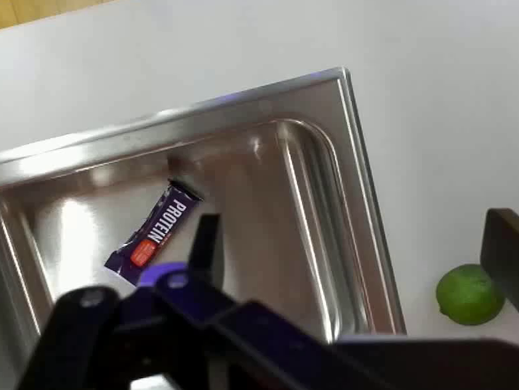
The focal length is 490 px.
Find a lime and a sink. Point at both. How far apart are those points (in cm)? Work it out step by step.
Lime: at (462, 297), depth ≈ 55.0 cm
Sink: at (118, 142), depth ≈ 46.0 cm
Gap across the image ≈ 39.9 cm
Depth gap = 55.0 - 46.0 = 9.0 cm
Total distance = √(gap across the image² + depth gap²) = √(39.9² + 9.0²) = 40.9 cm
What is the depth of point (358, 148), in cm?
47.9
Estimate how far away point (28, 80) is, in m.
0.559
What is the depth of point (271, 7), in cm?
54.3
